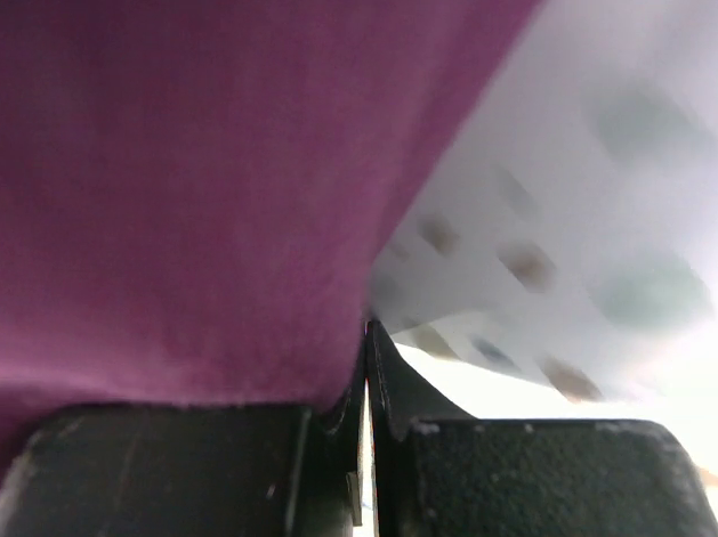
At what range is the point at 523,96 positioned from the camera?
66 millimetres

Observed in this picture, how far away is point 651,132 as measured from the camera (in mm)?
60

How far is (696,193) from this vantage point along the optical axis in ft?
0.205

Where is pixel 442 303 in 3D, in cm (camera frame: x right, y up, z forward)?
(2.2, -0.9, 11.6)

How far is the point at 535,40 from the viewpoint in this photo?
6.0 cm

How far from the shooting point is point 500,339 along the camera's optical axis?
0.114 meters

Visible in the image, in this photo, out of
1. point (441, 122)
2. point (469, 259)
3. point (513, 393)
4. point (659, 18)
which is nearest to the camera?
point (659, 18)

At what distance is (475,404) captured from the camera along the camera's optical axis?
146 millimetres

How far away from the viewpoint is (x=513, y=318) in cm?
10.5

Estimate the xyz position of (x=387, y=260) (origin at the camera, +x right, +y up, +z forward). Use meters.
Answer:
(0.007, 0.002, 0.116)

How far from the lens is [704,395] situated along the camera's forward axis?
0.290 feet

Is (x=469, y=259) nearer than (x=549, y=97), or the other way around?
(x=549, y=97)

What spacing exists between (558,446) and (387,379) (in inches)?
2.43

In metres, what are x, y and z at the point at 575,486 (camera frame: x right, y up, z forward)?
(0.015, -0.015, 0.029)

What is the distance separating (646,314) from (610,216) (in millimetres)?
24

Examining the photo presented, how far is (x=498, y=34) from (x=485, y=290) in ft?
0.184

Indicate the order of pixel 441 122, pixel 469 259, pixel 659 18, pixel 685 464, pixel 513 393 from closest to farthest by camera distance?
pixel 685 464
pixel 659 18
pixel 441 122
pixel 469 259
pixel 513 393

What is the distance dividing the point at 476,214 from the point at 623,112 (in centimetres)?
3.3

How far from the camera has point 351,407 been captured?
0.256 feet

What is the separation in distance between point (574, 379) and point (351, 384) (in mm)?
58

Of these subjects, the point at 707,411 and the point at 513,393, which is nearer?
the point at 707,411

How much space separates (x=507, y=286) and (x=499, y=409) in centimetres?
6.0

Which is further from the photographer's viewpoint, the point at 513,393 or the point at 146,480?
the point at 513,393
